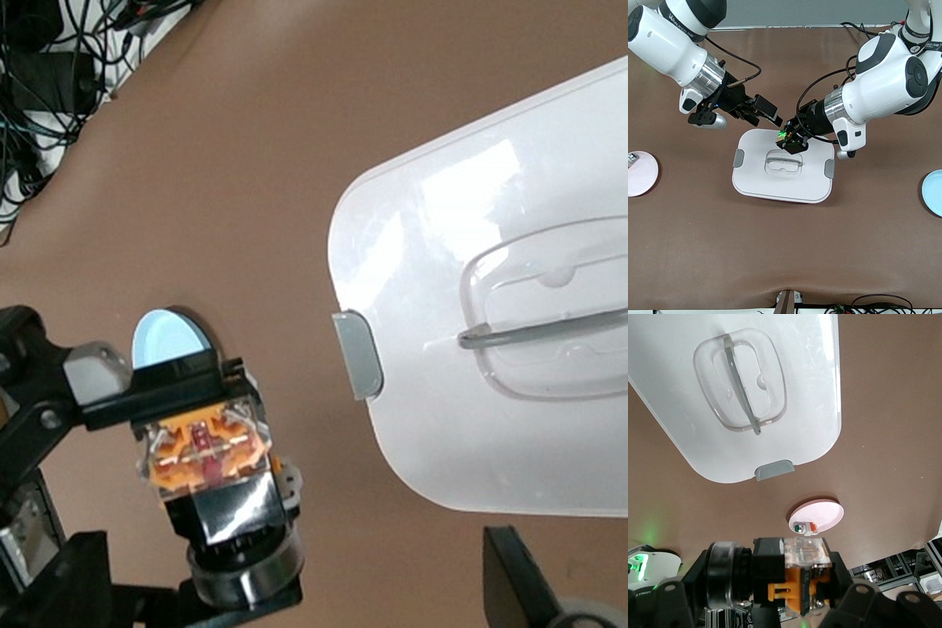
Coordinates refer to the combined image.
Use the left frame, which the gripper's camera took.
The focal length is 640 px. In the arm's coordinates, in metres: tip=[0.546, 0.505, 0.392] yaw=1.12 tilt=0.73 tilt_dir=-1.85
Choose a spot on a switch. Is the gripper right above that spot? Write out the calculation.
Switch: at (212, 472)
Spot straight below the gripper: (608, 339)
Offset right in the image ≈ -0.079 m
Offset up in the image ≈ -0.022 m
Image right, in the arm's axes = (cos(yaw), sin(yaw)) = (cos(1.12), sin(1.12)) = (0.436, 0.900)
Image up, in the arm's axes = (-sin(yaw), cos(yaw)) = (-0.900, 0.436)
Move = offset right × image right + offset up × image up = -0.079 × (0.436, 0.900) + (-0.022) × (-0.900, 0.436) = (-0.015, -0.081) m
New position = tip + move = (0.546, 0.505) + (-0.015, -0.081) = (0.531, 0.424) m
Distance to move = √((-0.015)² + (-0.081)²) = 0.082 m
Lined up (within 0.02 m)? 0.082 ≥ 0.02, so no
